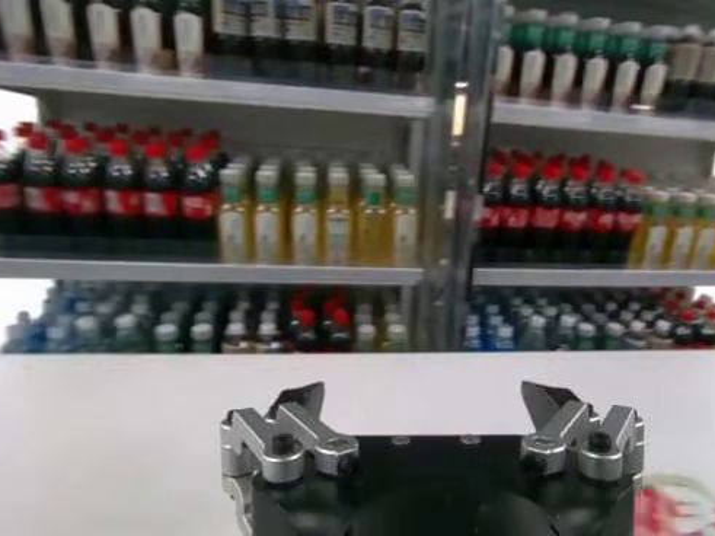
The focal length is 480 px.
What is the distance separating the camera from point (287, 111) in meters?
1.254

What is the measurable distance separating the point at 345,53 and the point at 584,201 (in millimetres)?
616

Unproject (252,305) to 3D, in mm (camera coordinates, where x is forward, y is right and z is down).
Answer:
(1206, -255, 92)

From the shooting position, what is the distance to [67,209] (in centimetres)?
97.1

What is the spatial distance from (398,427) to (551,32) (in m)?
0.948

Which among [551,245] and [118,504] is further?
[551,245]

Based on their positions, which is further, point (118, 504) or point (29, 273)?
point (29, 273)

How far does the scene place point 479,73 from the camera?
851 mm

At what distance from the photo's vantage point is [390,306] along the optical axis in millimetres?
1219

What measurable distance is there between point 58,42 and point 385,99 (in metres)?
0.603

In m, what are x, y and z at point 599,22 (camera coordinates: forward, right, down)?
(0.999, 0.522, -0.529)

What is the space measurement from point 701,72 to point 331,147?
90.0cm

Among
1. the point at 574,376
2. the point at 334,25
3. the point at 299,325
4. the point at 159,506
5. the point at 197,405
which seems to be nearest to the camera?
the point at 159,506

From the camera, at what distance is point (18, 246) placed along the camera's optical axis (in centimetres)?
99.4

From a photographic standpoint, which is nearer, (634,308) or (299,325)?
(299,325)

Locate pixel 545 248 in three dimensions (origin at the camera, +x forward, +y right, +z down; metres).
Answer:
(1.094, 0.441, -0.046)

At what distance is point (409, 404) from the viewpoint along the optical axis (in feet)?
1.454

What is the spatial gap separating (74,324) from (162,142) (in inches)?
17.07

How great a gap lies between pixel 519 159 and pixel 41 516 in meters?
1.172

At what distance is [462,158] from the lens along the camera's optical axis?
0.890 m

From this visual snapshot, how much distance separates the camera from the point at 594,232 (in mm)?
1087

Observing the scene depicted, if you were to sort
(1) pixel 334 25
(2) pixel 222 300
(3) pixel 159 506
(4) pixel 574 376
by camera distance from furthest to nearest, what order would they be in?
(2) pixel 222 300, (1) pixel 334 25, (4) pixel 574 376, (3) pixel 159 506

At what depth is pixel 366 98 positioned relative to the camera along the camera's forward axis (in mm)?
962
